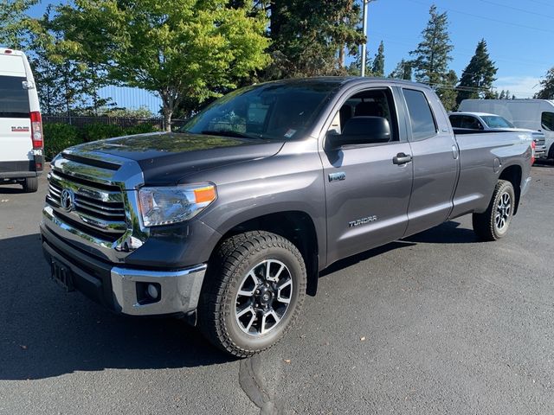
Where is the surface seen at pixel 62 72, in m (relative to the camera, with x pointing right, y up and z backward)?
(-8.43, 5.33, -17.11)

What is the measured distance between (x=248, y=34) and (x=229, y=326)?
42.0 ft

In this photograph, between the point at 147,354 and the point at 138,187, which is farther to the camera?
the point at 147,354

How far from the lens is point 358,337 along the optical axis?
3373 millimetres

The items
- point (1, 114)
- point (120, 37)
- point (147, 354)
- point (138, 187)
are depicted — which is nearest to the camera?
point (138, 187)

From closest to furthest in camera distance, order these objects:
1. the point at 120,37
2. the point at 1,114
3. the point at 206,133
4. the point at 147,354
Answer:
the point at 147,354
the point at 206,133
the point at 1,114
the point at 120,37

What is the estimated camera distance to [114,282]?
2.57 meters

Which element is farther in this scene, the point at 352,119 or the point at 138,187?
the point at 352,119

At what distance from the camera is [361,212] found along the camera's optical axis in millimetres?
3646

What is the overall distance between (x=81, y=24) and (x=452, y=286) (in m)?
13.3

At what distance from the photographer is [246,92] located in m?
4.39

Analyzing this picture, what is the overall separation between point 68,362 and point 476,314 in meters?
3.29

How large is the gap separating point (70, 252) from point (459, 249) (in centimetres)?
467

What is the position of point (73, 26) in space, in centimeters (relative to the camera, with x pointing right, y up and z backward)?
(-642, 571, -1369)

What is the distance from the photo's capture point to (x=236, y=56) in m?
14.6

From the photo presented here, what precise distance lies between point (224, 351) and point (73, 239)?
1.28 meters

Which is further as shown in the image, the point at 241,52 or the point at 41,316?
the point at 241,52

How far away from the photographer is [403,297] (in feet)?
13.5

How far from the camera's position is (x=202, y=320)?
2.80m

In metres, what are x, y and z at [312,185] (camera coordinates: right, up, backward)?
(0.26, 0.16, -3.18)

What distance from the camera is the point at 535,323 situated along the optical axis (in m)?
3.68

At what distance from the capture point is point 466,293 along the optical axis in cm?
427

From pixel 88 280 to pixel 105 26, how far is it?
12.3 m
